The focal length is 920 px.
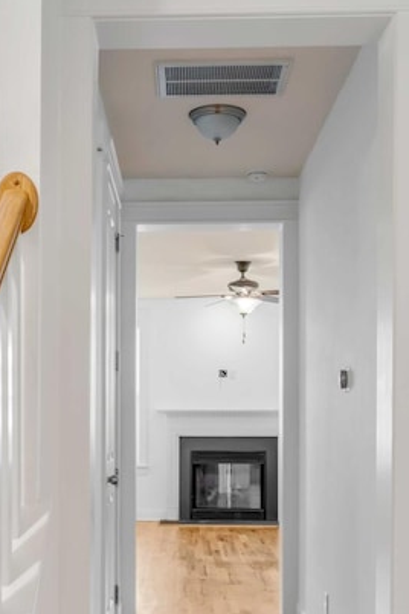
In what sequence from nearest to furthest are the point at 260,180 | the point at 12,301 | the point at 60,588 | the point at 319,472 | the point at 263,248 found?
1. the point at 12,301
2. the point at 60,588
3. the point at 319,472
4. the point at 260,180
5. the point at 263,248

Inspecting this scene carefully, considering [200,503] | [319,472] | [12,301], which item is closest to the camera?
[12,301]

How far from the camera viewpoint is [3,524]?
1865mm

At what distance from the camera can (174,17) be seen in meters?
2.76

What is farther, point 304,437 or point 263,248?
point 263,248

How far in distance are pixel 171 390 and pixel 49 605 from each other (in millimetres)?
7657

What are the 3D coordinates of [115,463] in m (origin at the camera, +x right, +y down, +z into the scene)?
(-0.45, 0.78, 4.55)

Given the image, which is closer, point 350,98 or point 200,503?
point 350,98

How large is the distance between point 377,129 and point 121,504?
2712 millimetres

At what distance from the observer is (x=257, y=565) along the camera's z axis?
22.7ft

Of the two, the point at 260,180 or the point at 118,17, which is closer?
the point at 118,17

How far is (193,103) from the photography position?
394 cm

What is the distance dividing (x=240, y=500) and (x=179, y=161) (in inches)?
226

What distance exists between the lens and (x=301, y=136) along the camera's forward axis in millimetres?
4510

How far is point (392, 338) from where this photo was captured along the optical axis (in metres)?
2.66

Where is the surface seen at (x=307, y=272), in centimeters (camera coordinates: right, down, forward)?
(55, -17, 506)

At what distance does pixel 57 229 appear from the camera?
8.61ft

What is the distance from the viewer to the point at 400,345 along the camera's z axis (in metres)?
2.65

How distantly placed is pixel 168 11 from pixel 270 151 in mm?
2058

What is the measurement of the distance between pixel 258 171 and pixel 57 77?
2601mm

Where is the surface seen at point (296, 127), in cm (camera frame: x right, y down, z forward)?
(41, -81, 435)

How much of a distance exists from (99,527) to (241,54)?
1.87 meters

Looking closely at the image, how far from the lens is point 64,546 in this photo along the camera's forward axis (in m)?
2.57
